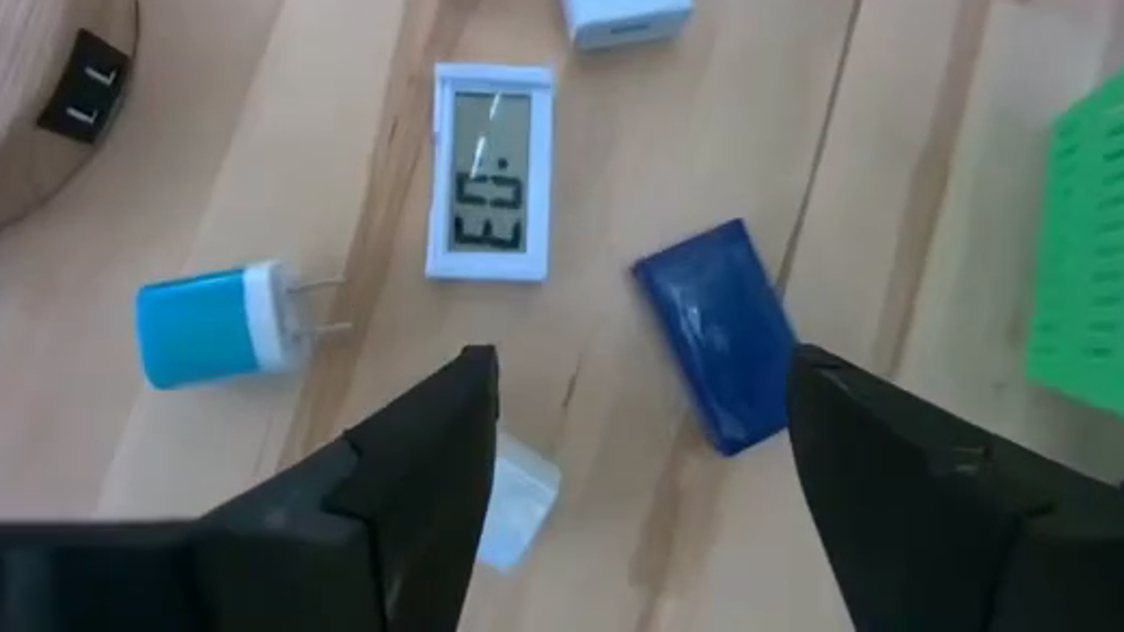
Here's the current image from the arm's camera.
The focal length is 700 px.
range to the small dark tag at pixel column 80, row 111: 188 millimeters
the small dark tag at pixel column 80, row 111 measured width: 15 millimeters
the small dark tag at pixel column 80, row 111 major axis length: 27 millimeters
